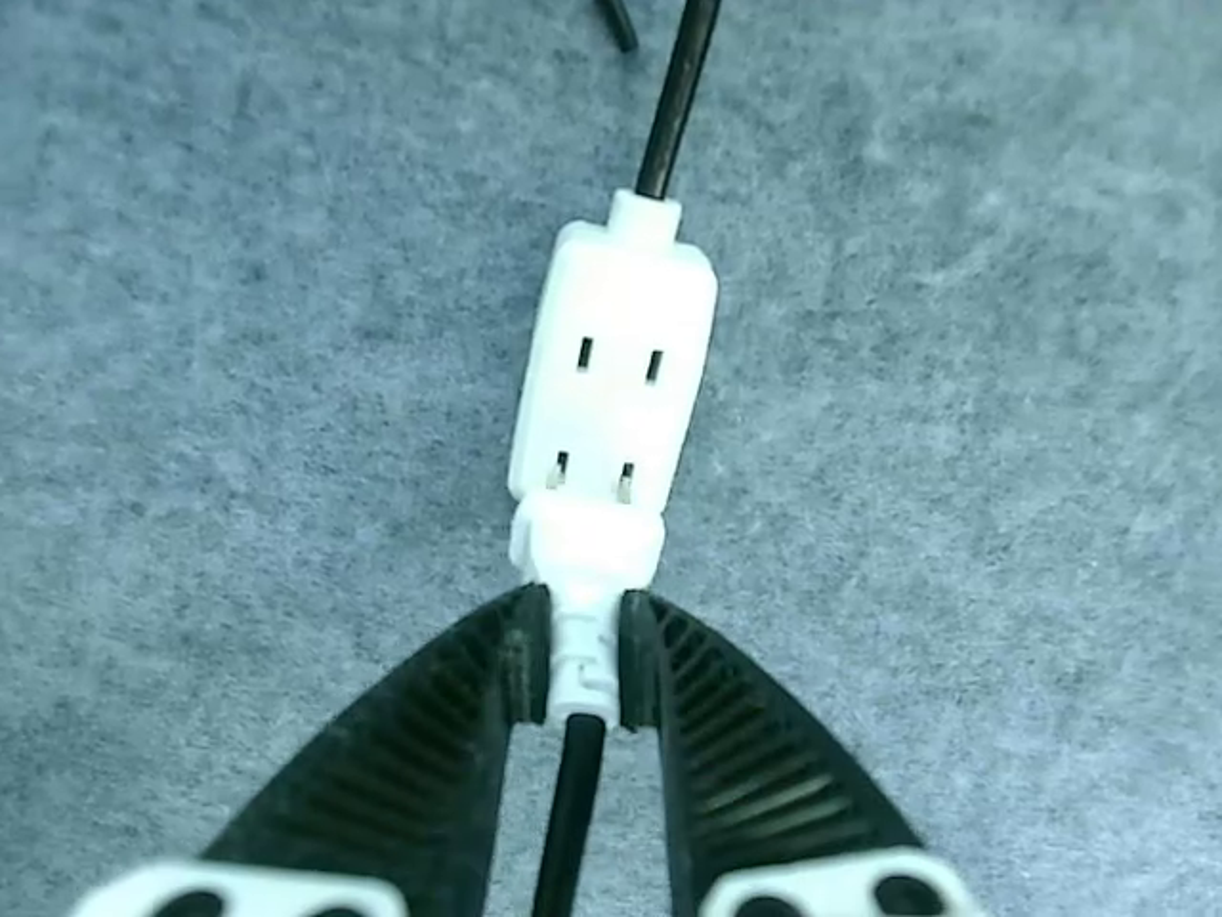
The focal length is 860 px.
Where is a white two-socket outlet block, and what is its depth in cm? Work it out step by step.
Pixel: (631, 295)
Edges: (589, 497), (649, 199)
Apparent span = √((649 - 589)² + (497 - 199)²) = 304 px
Real span ≈ 4.9 cm
Depth = focal length × real span / apparent span = 860 × 4.9 / 304 = 13.9 cm
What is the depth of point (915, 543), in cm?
18.3
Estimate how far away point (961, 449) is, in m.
0.174
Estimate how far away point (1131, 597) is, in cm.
18.8
